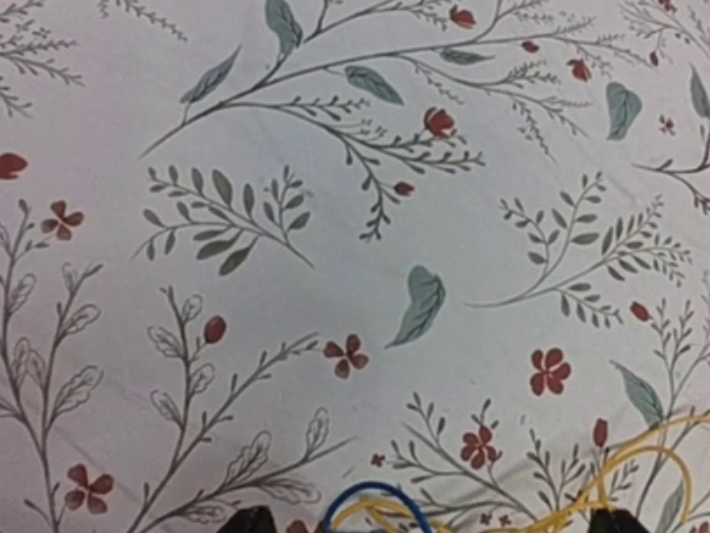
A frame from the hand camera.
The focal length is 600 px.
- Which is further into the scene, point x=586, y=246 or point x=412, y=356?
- point x=586, y=246
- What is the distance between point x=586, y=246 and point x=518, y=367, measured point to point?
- 0.055 m
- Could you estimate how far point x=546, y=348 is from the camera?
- 0.190 m
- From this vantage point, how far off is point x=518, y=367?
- 0.185 m
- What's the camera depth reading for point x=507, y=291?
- 0.192 m
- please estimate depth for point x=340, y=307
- 0.177 m
